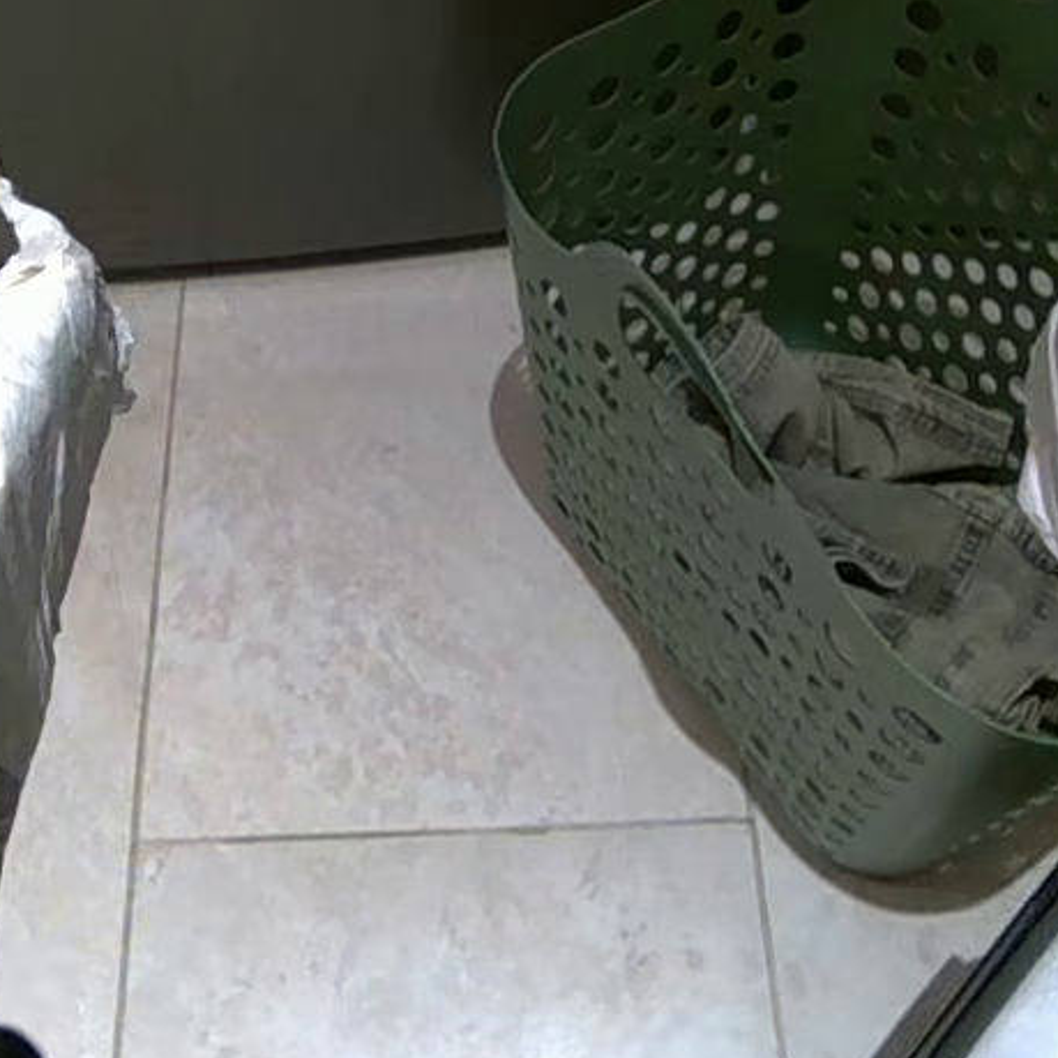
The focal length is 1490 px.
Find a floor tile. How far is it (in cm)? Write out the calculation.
Pixel: (418, 999)
Edge pixels: (127, 993), (766, 993)
Apparent size = 766 - 127 = 639 px
Real size: about 32.4 cm
Depth = focal length * real size / apparent size = 1490 * 32.4 / 639 = 75.5 cm
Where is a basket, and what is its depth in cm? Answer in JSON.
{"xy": [819, 153], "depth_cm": 83.1}
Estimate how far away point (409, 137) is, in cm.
90.8
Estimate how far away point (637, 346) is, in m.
0.607
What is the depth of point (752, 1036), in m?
0.733
